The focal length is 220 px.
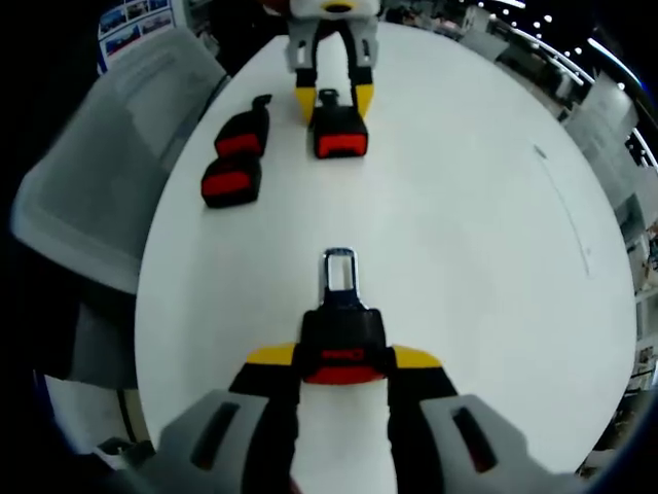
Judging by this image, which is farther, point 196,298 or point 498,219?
point 498,219

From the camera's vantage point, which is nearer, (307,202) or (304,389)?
(304,389)

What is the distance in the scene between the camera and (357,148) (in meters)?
0.185

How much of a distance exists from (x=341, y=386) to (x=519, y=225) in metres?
0.238

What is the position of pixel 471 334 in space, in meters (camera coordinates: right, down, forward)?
(0.104, 0.064, 0.136)

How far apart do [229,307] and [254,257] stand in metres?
0.042

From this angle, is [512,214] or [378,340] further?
[512,214]

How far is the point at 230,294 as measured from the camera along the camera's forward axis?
0.473ft

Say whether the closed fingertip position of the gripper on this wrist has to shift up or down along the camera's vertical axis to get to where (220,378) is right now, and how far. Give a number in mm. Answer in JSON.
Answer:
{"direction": "down", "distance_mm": 28}

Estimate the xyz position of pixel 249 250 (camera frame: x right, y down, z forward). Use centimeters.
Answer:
(-6.7, -0.1, 15.8)

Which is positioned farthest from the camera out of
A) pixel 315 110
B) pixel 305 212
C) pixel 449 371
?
pixel 315 110

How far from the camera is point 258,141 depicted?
175mm

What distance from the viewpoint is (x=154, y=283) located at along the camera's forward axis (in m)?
0.143

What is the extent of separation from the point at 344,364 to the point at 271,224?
11.7 centimetres

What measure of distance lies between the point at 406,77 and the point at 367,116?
0.688 feet

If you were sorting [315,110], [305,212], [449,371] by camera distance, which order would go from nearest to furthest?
[449,371], [305,212], [315,110]

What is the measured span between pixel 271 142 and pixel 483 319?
0.865 feet

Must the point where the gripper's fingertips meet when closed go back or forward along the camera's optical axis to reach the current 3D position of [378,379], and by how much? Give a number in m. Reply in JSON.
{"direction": "back", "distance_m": 0.019}

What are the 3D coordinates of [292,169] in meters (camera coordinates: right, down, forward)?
(-0.041, -0.078, 0.190)

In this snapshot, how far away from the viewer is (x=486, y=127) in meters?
0.253

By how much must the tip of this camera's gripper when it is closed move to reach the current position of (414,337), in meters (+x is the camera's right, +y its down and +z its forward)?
(0.050, -0.003, 0.011)

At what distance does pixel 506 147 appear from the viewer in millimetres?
236

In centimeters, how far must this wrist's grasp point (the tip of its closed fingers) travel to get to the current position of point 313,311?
3.2

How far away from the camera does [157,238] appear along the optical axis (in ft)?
0.526

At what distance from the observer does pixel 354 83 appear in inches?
6.85

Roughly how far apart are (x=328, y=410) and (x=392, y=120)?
0.299 meters

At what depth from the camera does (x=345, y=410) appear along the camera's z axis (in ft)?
0.381
